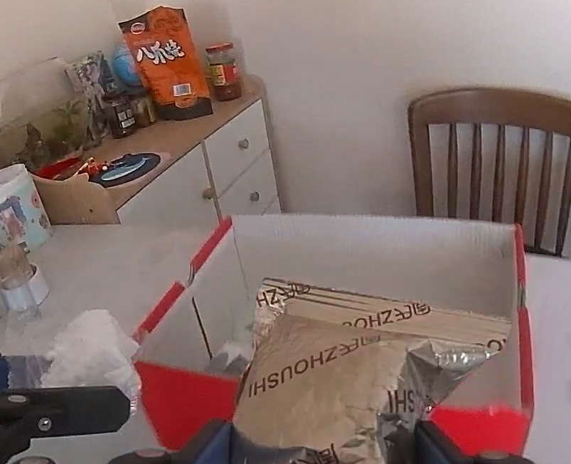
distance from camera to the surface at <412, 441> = 12.0 cm
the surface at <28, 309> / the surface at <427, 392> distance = 61.8 cm
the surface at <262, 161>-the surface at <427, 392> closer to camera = the surface at <427, 392>
